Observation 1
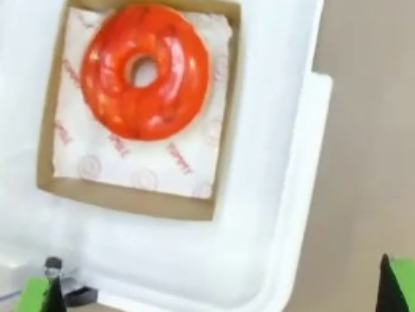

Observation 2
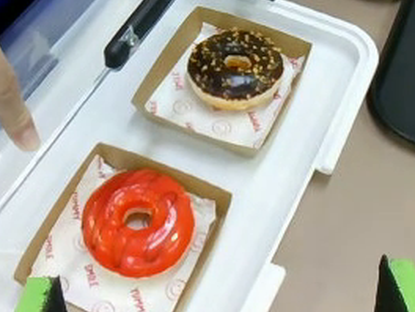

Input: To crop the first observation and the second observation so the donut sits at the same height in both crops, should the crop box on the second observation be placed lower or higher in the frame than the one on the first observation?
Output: Lower
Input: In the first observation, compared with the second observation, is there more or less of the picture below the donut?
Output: More
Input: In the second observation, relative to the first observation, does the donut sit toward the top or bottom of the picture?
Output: Bottom
